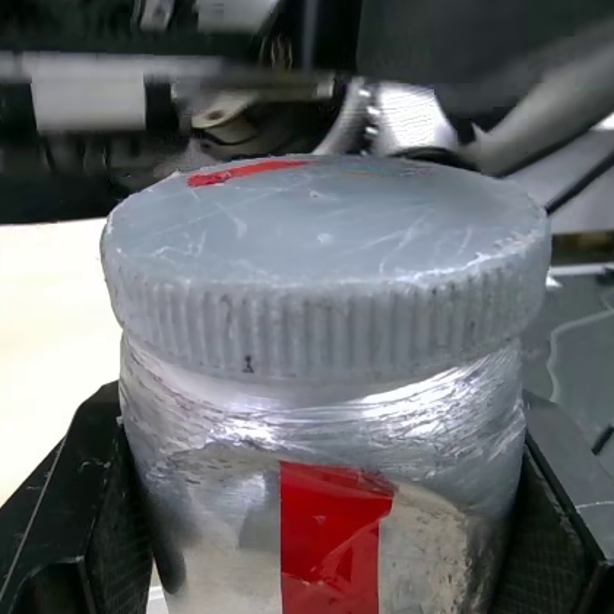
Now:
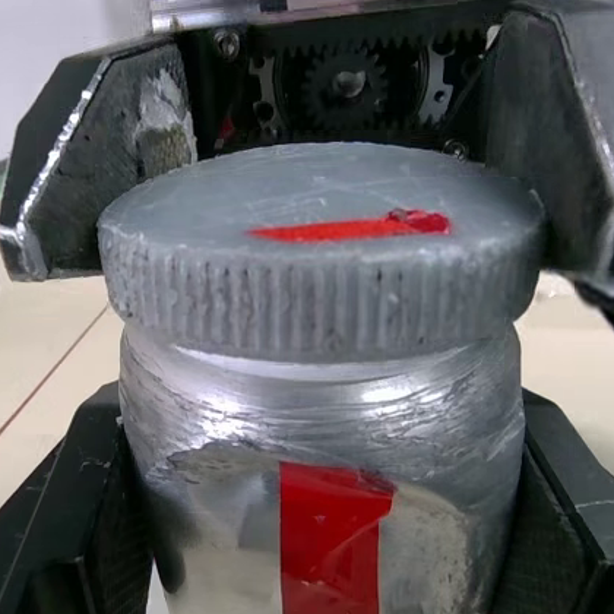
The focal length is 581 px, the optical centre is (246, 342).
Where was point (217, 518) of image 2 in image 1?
moved
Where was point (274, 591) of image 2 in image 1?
moved
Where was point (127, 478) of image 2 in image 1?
on the gripper
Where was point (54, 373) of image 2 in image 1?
out of view
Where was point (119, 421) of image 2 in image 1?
on the gripper
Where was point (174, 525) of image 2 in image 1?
on the gripper
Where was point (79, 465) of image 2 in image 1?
on the gripper
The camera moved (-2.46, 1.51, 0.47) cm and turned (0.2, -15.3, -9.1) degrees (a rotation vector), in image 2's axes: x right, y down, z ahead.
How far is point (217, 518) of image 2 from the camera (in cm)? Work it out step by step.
Same point in image 1: it moved, so can't triangulate
Depth ≈ 6.5 cm
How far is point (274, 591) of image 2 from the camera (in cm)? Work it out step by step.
Same point in image 1: it moved, so can't triangulate
Depth ≈ 6.7 cm
